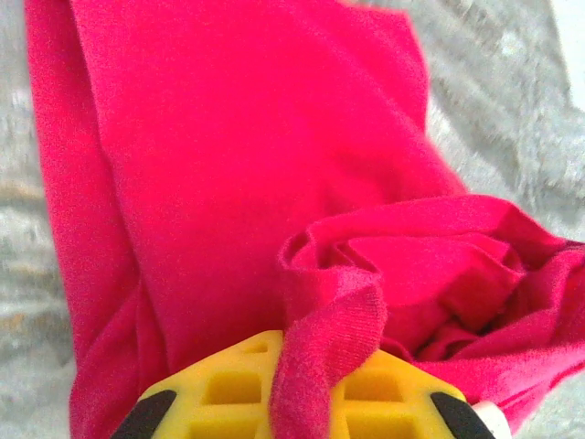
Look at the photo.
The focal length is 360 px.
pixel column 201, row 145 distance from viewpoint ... 15.3 cm
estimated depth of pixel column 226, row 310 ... 13.3 cm
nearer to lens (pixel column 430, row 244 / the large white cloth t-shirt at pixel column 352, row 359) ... Large white cloth t-shirt not visible
